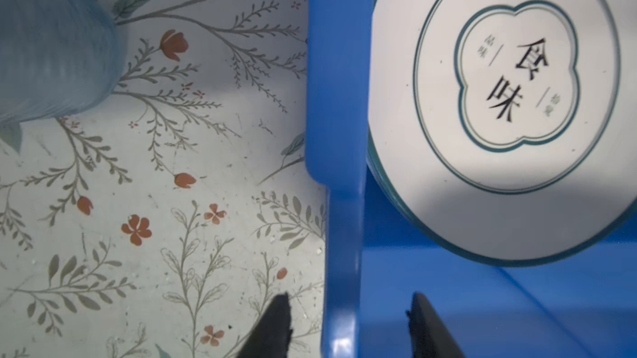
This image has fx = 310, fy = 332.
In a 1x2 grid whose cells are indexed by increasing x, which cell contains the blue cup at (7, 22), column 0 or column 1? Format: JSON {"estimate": "column 0"}
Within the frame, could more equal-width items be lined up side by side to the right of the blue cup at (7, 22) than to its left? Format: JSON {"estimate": "yes"}
